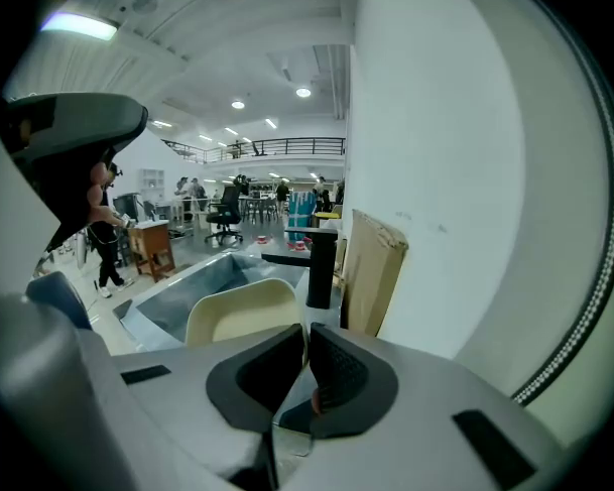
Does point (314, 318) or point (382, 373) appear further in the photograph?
point (314, 318)

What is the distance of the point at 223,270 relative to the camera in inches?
22.37

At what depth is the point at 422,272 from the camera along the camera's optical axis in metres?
0.09

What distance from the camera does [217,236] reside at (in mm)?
2604

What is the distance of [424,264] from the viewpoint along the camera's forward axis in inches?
3.66

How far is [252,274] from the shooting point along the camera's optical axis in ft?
2.00

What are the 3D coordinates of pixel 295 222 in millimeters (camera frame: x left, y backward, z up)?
(209, -2813, 434)

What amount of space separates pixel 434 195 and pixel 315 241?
21.0cm

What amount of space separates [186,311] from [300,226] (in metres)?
2.52

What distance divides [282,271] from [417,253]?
50.2 centimetres

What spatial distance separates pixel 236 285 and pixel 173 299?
26.0 cm

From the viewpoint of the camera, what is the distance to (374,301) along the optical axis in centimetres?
15.4

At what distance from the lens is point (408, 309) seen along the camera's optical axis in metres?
0.10

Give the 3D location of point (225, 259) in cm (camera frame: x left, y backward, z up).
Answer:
(33.5, -57.9, -5.8)

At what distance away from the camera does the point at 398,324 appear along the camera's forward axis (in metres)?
0.12

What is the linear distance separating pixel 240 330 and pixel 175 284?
0.39 m

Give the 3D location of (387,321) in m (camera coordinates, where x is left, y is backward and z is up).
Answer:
(-0.087, -0.142, -0.082)

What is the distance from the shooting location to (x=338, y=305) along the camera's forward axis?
33.6 cm
